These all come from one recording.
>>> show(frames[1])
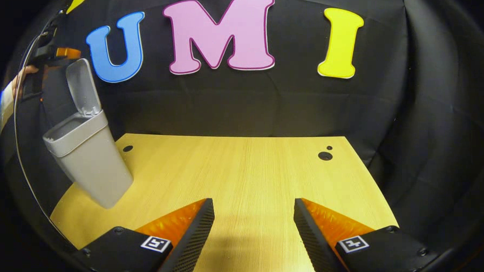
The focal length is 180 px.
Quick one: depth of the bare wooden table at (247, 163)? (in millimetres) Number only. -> 556
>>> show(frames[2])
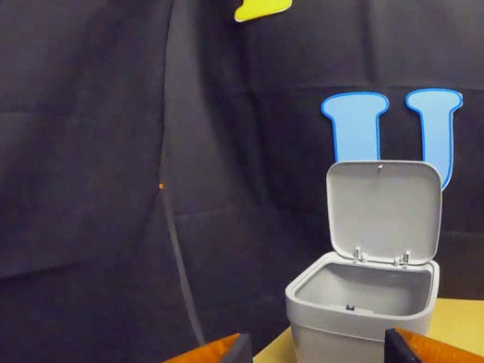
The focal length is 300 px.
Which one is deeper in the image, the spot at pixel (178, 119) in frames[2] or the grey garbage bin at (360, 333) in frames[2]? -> spot at pixel (178, 119) in frames[2]
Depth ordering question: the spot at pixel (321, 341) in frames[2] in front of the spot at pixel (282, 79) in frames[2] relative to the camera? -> yep
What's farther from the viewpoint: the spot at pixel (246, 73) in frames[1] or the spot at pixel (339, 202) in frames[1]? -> spot at pixel (246, 73) in frames[1]
